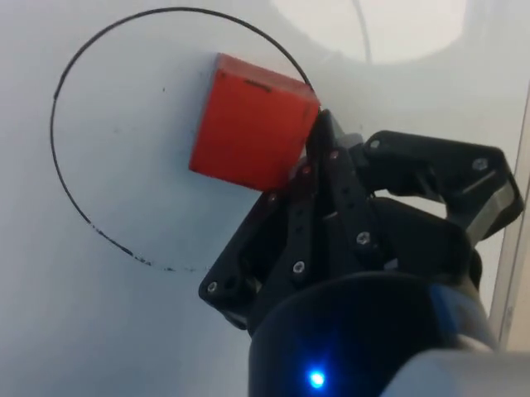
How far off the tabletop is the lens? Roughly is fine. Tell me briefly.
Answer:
The lens's height over the tabletop is 11 inches.
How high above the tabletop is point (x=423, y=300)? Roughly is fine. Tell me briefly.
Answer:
Point (x=423, y=300) is 7 inches above the tabletop.
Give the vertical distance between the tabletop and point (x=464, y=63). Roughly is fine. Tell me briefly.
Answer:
Measured up from the tabletop, point (x=464, y=63) is at 0 inches.
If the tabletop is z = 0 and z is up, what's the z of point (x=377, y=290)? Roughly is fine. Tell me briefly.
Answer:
Measured up from the tabletop, point (x=377, y=290) is at 7 inches.
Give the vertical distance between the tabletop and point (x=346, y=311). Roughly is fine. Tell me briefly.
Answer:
Relative to the tabletop, the height of point (x=346, y=311) is 7 inches.
